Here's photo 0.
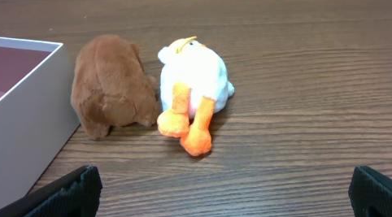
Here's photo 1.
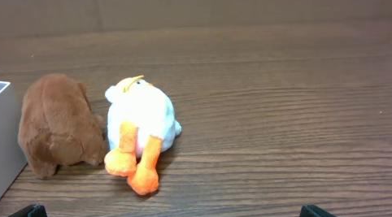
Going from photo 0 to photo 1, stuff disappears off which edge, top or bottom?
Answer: bottom
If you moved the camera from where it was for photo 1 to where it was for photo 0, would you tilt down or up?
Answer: down
